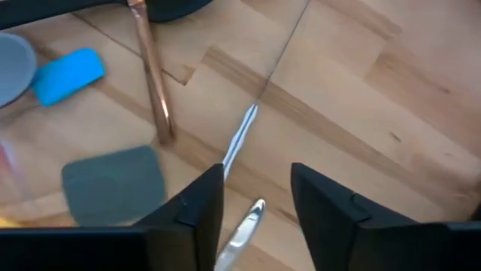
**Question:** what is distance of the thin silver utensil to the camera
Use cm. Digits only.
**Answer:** 21.4

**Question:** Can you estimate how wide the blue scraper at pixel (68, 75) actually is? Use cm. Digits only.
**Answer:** 3.2

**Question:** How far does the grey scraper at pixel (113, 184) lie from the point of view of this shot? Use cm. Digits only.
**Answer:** 20.7

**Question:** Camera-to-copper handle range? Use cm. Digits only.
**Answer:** 21.0

